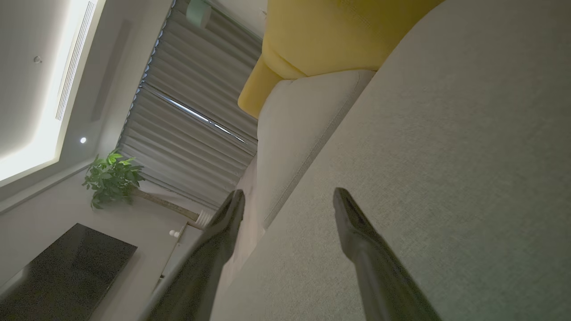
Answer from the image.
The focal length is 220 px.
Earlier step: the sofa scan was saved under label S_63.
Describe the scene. The view is tilted, showing a room with a large light grey upholstered seat and yellow cushions close to the camera. Behind it are grey curtains, a leafy green plant and a dark screen on the wall. A bright strip light runs along the ceiling, and two dark gripper fingers reach in from the bottom.
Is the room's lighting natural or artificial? Artificial
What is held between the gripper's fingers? Nothing visible
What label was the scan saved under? S_63
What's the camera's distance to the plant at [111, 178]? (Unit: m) 2.88 metres.
